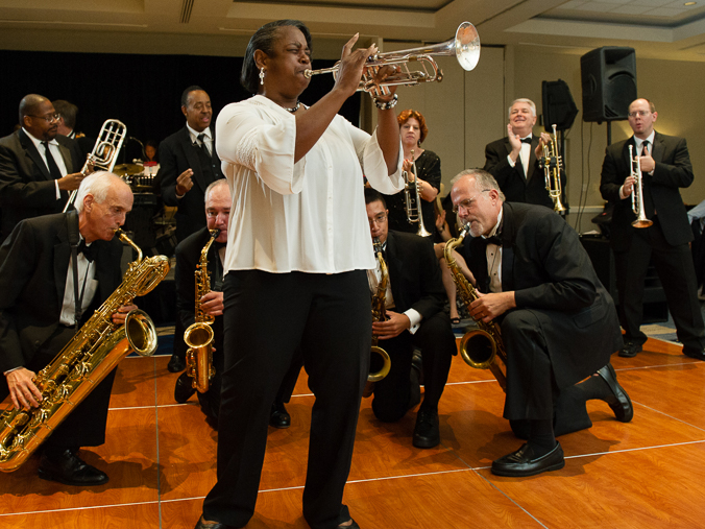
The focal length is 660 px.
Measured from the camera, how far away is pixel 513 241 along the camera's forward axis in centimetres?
272

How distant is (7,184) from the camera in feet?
11.8

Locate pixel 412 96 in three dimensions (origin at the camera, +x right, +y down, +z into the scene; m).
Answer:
(0.79, -2.23, 8.82)

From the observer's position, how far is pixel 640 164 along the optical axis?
4.28 m

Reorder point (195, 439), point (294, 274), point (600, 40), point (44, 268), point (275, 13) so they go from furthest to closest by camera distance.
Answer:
point (600, 40) → point (275, 13) → point (195, 439) → point (44, 268) → point (294, 274)

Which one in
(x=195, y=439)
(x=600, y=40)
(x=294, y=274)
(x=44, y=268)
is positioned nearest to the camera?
(x=294, y=274)

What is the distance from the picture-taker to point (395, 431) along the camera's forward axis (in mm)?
2982

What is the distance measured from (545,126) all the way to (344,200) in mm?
5061

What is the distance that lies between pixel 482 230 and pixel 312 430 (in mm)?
1212

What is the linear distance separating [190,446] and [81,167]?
2423mm

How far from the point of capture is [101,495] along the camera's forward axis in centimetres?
231

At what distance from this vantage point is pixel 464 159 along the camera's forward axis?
9.18m

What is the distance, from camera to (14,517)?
213 cm

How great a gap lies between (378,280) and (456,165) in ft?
21.3

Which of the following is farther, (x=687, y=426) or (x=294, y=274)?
(x=687, y=426)

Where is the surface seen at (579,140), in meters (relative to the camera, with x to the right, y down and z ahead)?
(3.39, -1.87, 10.16)

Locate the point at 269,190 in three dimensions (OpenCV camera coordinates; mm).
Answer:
(-223, -199, 1762)

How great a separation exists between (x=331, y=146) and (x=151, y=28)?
6902mm

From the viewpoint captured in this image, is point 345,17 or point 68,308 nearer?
point 68,308

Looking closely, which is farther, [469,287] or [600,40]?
[600,40]

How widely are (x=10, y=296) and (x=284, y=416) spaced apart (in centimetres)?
132

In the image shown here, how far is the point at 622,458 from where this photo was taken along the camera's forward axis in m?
2.70

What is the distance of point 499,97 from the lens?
30.4 ft
